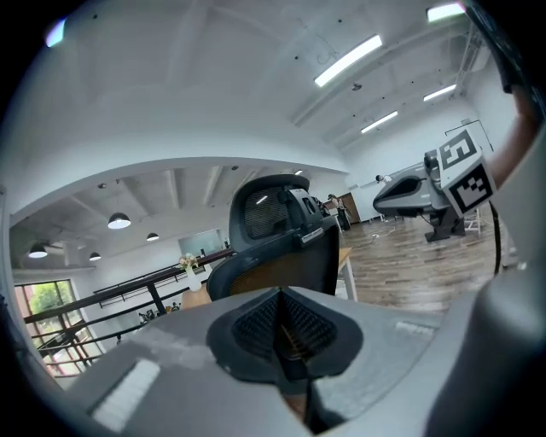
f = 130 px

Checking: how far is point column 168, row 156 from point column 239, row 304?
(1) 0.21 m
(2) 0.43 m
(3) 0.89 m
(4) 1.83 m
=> 4
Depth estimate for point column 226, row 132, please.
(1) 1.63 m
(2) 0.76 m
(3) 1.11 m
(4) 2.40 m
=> 1
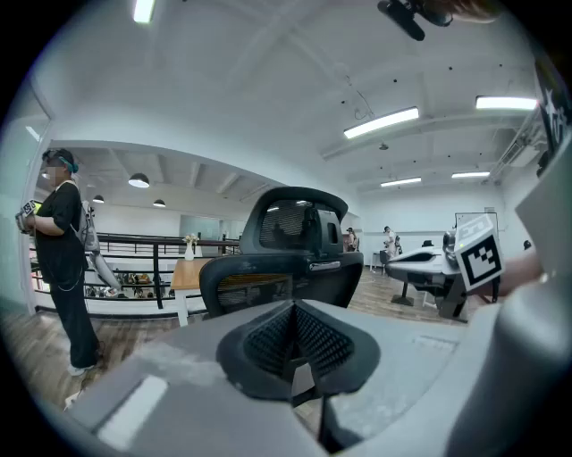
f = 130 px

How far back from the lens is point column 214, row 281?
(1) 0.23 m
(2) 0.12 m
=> 1
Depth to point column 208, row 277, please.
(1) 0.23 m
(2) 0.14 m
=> 1
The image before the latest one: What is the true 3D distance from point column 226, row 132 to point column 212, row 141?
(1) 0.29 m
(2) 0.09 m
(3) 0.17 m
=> 1
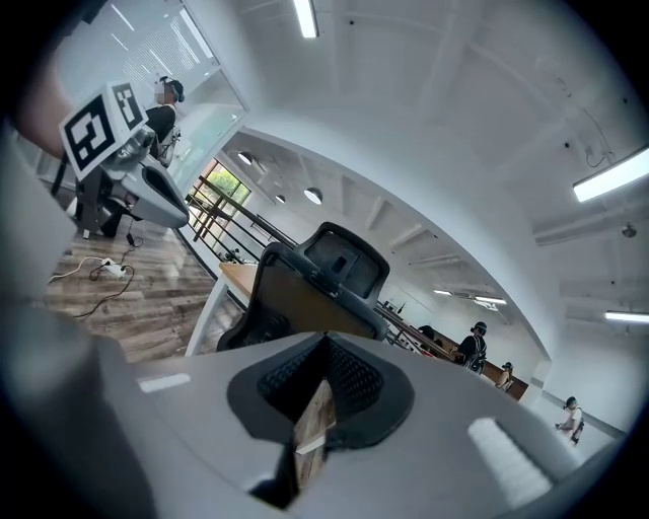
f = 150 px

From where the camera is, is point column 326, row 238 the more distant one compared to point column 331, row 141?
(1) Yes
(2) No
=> 2
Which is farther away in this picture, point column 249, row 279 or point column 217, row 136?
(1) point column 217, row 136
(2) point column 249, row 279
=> 1
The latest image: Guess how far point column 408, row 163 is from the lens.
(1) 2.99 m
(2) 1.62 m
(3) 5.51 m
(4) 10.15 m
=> 2
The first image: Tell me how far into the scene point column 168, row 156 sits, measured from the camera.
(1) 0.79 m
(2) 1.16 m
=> 2
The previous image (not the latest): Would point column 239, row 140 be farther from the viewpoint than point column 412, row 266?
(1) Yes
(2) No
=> 1
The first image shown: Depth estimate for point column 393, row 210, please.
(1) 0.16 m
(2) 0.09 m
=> 1
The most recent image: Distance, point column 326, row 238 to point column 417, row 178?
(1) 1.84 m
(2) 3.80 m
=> 1
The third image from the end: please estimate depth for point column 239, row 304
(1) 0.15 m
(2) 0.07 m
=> 2
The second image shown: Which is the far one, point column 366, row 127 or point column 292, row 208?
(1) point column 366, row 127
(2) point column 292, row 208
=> 1
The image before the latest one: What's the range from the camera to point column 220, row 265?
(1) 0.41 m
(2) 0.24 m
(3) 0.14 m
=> 2
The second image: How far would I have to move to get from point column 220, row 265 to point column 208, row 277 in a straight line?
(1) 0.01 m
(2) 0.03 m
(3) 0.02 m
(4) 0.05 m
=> 2
